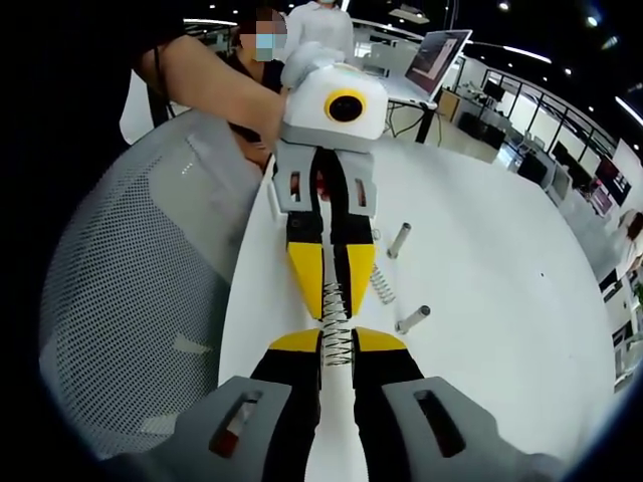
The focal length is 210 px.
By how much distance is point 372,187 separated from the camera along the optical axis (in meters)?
0.160

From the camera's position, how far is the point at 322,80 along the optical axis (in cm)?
10.6

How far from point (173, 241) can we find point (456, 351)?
1.143 feet

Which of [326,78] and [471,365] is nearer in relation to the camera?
[326,78]

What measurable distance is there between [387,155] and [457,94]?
485.4 centimetres

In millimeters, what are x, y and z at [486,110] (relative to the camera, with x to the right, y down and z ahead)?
(3357, -2743, 3040)

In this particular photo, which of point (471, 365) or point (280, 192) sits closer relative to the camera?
point (280, 192)

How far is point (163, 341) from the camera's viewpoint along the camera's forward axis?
14.1 centimetres

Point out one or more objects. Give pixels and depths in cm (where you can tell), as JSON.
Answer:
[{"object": "pin", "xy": [412, 319], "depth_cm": 18.5}, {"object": "grey mesh chair", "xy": [132, 300]}]

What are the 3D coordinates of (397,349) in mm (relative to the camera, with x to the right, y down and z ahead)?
(28, 48, 78)

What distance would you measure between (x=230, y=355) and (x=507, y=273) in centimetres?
44.4

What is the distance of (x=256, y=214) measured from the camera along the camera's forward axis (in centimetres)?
30.5

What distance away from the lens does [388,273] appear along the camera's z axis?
26.5cm

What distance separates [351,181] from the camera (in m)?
0.157

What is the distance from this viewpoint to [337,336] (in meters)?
0.117

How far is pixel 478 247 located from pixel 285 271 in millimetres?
330

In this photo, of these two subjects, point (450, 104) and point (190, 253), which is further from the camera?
point (450, 104)

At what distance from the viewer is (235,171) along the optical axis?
30.0cm
